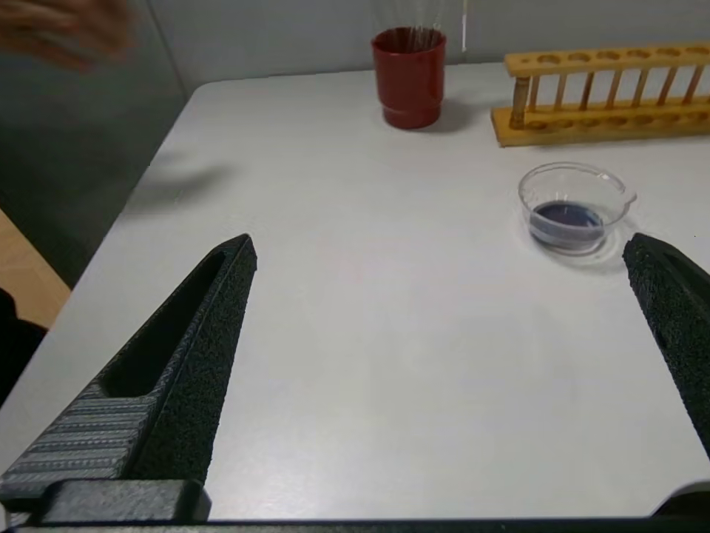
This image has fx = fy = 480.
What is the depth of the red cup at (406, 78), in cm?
52.3
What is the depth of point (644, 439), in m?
0.281
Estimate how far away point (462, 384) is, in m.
0.316
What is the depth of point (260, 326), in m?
0.360
